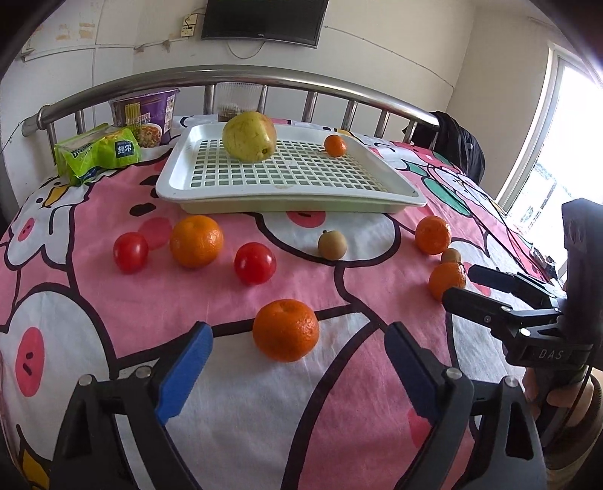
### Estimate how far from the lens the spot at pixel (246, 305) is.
0.151 m.

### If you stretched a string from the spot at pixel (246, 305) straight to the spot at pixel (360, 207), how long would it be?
0.173 m.

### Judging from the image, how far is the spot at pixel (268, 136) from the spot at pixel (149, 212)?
0.165 m.

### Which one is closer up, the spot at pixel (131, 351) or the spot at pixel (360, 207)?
The spot at pixel (131, 351).

